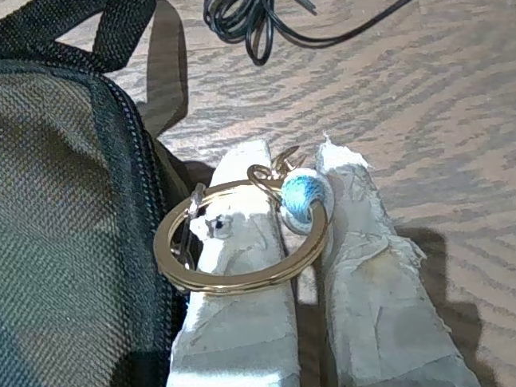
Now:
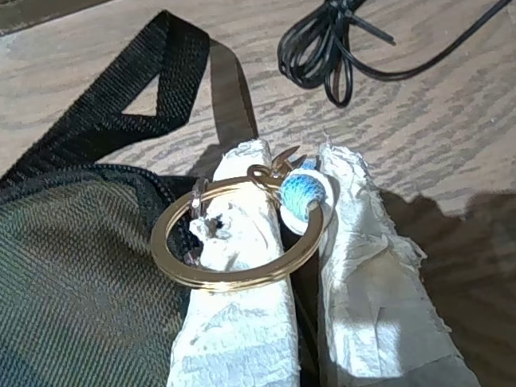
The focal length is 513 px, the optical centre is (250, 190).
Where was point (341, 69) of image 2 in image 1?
[263, 28]
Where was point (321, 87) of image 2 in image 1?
[241, 43]
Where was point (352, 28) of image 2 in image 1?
out of view
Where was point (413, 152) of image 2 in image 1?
[319, 116]
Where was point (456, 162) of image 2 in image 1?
[357, 131]
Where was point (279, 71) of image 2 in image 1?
[203, 21]
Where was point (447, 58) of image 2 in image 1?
[361, 35]
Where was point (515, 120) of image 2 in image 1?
[412, 100]
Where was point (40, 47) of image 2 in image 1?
out of view
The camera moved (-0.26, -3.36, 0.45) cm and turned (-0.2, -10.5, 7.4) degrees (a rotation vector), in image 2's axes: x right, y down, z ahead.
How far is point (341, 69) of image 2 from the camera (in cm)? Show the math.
Match in image 1: (263, 28)
Lens distortion: small
With the camera's turn undone = (263, 28) rotated by (0.2, 10.5, -7.4) degrees = (337, 17)
Disparity in y = 17 - 69 = -52 px
Pixels from centre = 17 - 190 = -173 px
Depth = (focal length * move down - pixels from centre * move ahead) / disparity = (513 * (-3.36) - (-173) * 0.45) / (-52) = (-1723.68 - (-77.85)) / (-52) = -1645.83 / (-52) = 31.7 cm
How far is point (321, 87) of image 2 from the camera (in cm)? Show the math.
Match in image 1: (241, 43)
Lens distortion: small
With the camera's turn undone = (241, 43) rotated by (0.2, 10.5, -7.4) degrees = (316, 36)
Disparity in y = 36 - 87 = -51 px
Pixels from centre = 36 - 190 = -154 px
Depth = (focal length * move down - pixels from centre * move ahead) / disparity = (513 * (-3.36) - (-154) * 0.45) / (-51) = (-1723.68 - (-69.3)) / (-51) = -1654.38 / (-51) = 32.4 cm
